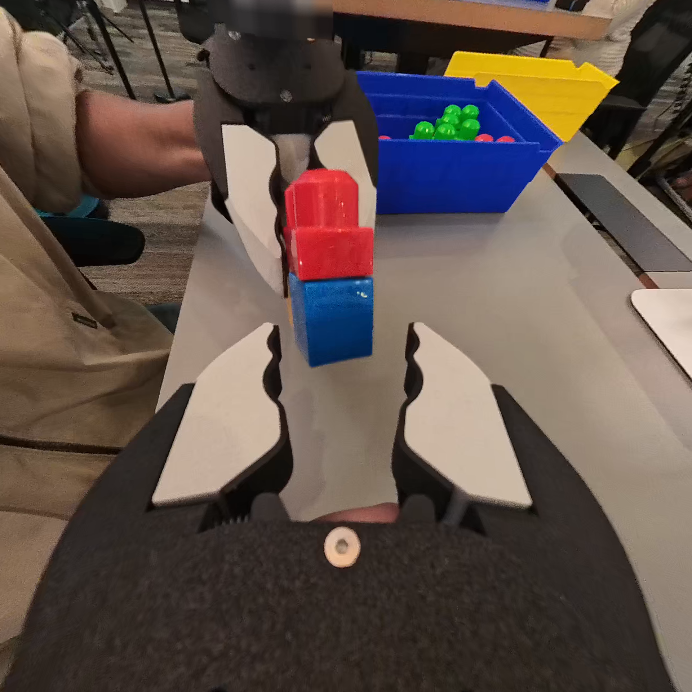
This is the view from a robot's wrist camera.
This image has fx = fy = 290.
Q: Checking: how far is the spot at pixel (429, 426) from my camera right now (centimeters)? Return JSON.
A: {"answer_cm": 7.6}
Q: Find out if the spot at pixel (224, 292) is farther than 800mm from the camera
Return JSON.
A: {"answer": false}
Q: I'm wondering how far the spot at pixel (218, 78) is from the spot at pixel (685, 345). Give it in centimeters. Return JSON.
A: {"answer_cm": 51.0}
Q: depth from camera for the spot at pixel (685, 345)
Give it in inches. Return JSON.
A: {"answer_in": 13.1}
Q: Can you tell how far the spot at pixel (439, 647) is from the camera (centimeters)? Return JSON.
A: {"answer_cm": 3.9}
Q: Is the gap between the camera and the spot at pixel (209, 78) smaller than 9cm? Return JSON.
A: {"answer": false}
